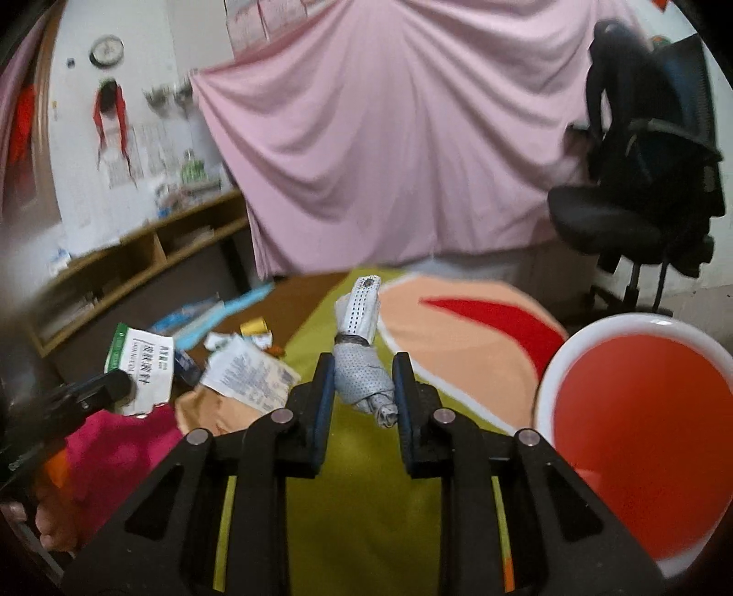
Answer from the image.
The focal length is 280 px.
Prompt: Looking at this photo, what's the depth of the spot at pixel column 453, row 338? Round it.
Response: Around 0.22 meters.

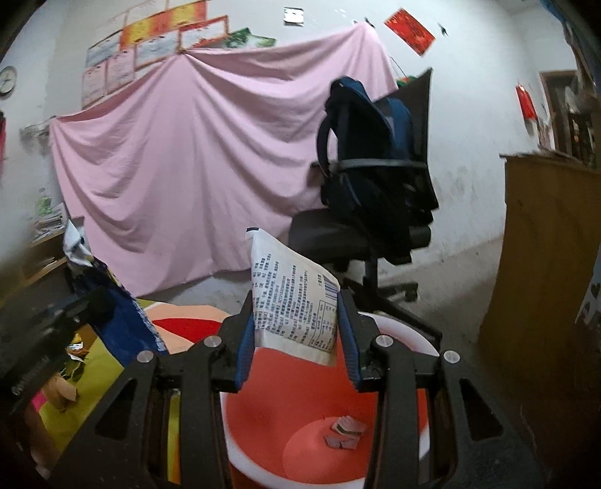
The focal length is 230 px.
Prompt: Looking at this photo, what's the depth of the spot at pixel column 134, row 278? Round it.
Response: Around 0.97 meters.

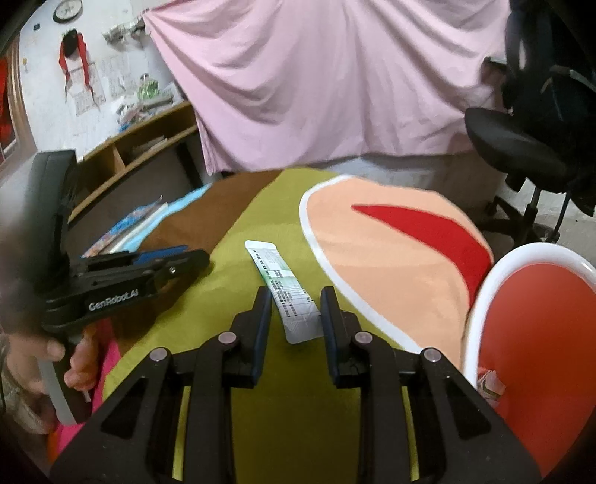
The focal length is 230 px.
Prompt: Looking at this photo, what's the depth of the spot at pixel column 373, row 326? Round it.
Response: Around 0.12 meters.

